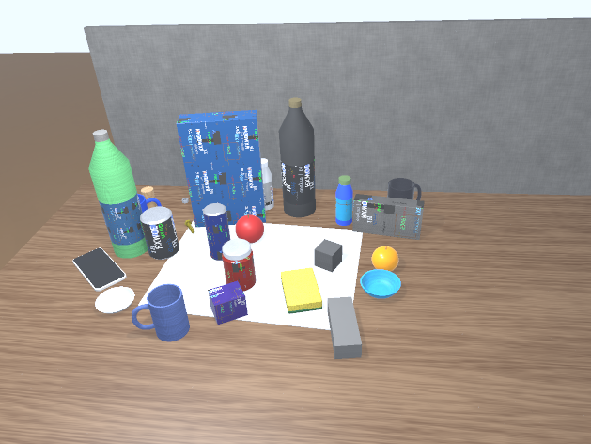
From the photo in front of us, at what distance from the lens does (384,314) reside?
3.280 feet

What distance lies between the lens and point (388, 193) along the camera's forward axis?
4.000 ft

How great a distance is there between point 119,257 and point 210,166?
31.4 centimetres

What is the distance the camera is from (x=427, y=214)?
4.267 feet

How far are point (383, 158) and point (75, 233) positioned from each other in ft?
3.210

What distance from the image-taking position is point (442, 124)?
1557 millimetres

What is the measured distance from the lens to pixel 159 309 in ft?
2.997

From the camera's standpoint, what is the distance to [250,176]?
1216 millimetres

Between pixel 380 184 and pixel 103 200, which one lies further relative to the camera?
pixel 380 184

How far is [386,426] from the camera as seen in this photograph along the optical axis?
791 millimetres

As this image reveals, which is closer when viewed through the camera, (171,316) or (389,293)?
(171,316)

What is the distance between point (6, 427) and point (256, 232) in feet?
2.039

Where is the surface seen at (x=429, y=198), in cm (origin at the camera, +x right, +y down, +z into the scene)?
(37.6, -6.7, 136.7)

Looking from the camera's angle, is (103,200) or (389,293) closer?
(389,293)

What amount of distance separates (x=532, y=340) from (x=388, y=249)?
334 millimetres

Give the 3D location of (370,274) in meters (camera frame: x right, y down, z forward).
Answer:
(0.165, 0.115, 1.074)

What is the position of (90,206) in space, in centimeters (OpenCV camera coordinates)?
(-58.9, -4.5, 140.5)

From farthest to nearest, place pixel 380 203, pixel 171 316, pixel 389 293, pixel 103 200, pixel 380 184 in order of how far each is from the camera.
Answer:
1. pixel 380 184
2. pixel 380 203
3. pixel 103 200
4. pixel 389 293
5. pixel 171 316

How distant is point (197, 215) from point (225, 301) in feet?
1.198

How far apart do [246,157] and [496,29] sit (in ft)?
2.673

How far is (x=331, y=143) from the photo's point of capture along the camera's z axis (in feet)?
5.372

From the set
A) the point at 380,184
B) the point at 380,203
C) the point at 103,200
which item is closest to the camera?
the point at 103,200

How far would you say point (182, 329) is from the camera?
96.3cm
